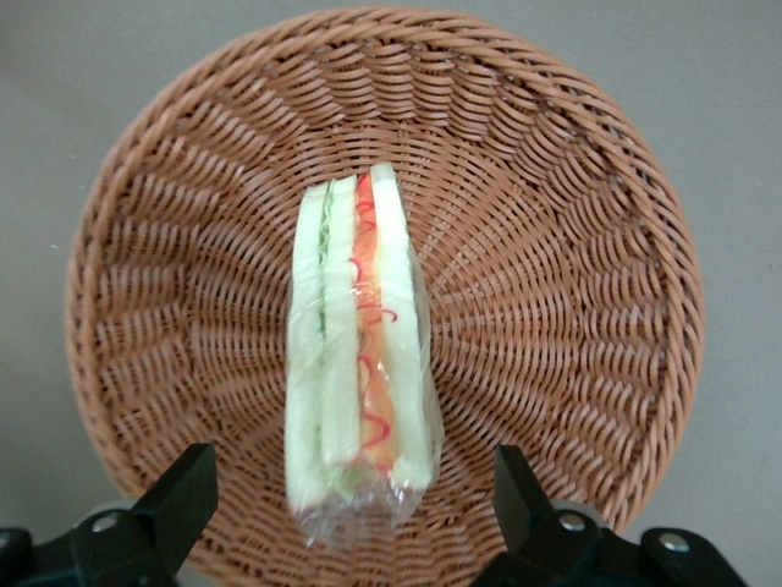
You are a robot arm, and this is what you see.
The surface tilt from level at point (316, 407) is 39 deg.
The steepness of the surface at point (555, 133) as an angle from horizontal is 63 deg.
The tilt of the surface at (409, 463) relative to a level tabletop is 38 deg.
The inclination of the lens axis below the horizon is 82 deg.
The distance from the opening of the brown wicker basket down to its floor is 4.8 cm.
